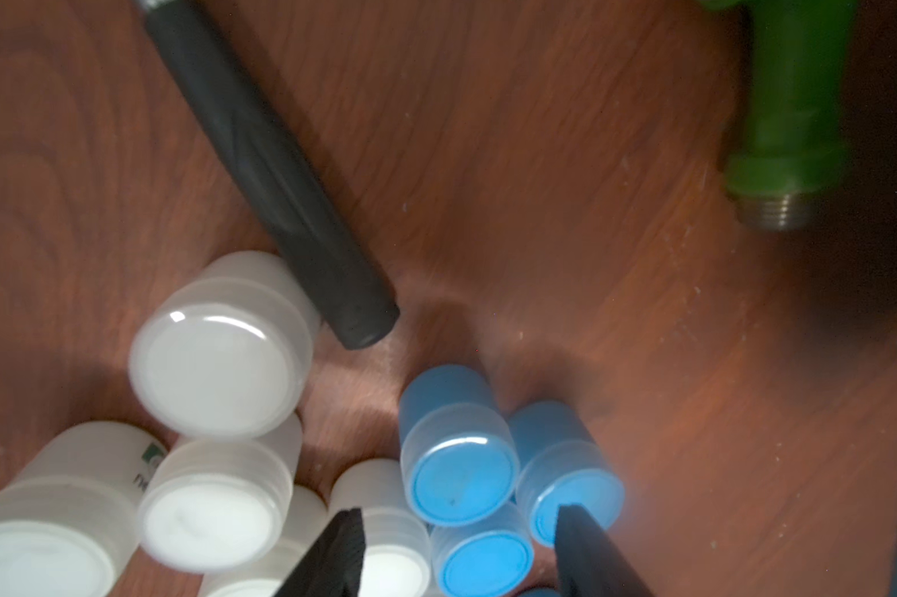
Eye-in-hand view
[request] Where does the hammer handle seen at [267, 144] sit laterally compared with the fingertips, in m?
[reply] 0.046 m to the left, roughly.
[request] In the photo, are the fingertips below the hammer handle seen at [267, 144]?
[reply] Yes.
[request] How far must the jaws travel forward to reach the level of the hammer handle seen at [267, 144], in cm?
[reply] Around 3.4 cm to go.
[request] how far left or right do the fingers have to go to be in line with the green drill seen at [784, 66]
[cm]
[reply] Around 8.1 cm to the right.
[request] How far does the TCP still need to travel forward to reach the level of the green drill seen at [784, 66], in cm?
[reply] Around 4.9 cm to go.
